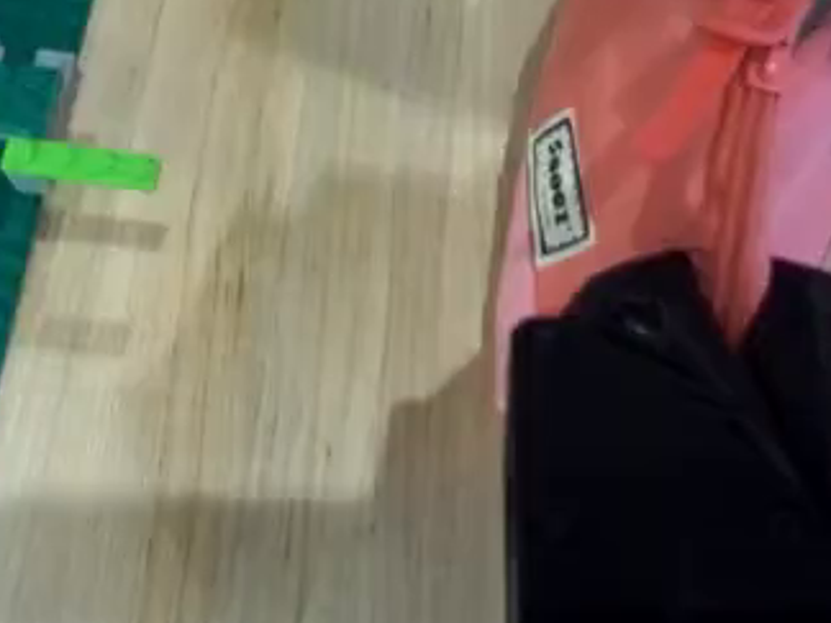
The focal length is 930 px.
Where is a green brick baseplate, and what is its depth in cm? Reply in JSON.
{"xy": [39, 160], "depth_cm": 20.2}
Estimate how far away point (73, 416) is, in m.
0.235
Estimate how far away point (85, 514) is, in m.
0.228
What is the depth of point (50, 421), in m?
0.234
